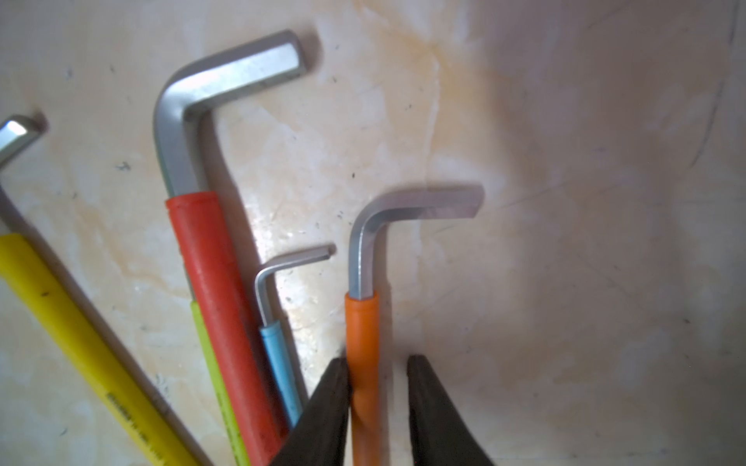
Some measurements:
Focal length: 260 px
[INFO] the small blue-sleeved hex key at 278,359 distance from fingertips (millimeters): 36
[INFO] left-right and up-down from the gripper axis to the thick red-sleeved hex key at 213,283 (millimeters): left: 52; up: 37
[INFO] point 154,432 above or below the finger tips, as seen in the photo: below
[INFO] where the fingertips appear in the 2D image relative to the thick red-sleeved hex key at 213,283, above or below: below
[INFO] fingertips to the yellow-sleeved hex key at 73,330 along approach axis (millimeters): 5
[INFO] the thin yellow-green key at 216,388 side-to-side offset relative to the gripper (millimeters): left: 57
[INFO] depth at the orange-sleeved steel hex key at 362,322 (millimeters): 82
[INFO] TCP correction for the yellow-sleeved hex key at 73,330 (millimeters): left: 109; up: 16
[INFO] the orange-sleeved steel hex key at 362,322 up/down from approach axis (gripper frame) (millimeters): up: 27
